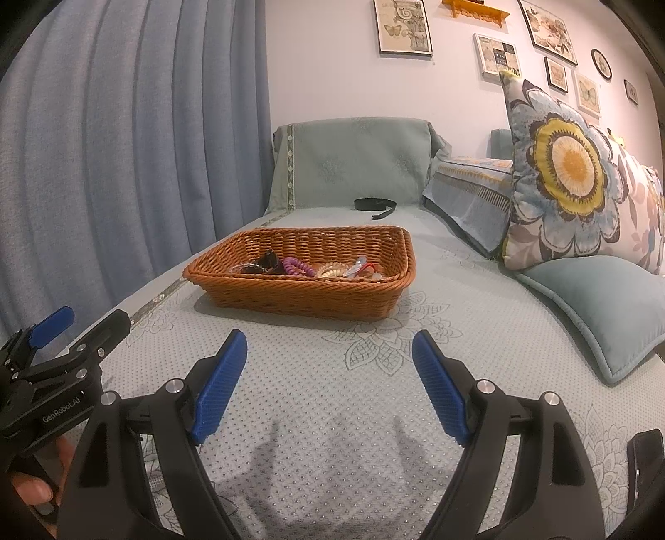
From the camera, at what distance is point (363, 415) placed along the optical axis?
16.8cm

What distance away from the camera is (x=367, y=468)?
0.415 feet

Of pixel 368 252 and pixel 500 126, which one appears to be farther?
pixel 500 126

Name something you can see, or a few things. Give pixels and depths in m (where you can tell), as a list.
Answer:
- brown wicker basket [299, 293]: 0.266 m
- dark bracelet [268, 262]
- purple coil band [297, 267]
- black strap [374, 204]: 1.032 m

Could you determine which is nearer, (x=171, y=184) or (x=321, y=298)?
(x=321, y=298)

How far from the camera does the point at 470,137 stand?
1.13 meters

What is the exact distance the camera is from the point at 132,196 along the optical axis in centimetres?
46.3

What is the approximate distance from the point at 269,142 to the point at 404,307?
1.32m

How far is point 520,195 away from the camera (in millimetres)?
332

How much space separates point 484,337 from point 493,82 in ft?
5.16

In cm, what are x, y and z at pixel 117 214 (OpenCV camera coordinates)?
(-50.1, -12.9, 43.4)

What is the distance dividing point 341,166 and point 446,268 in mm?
885

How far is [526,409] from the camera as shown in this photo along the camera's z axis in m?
0.06

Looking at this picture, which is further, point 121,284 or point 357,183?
point 357,183

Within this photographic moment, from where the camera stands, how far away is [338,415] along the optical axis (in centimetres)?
17.0

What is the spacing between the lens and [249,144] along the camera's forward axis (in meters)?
1.08

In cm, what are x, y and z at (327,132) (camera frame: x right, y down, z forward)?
(-1.7, -66.8, 112.0)

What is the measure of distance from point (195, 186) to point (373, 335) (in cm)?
76.4
